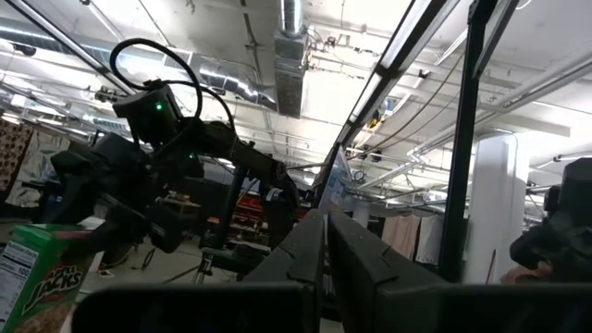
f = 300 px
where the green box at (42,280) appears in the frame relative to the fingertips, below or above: below
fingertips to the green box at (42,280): 34.3 cm
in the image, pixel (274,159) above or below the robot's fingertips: above
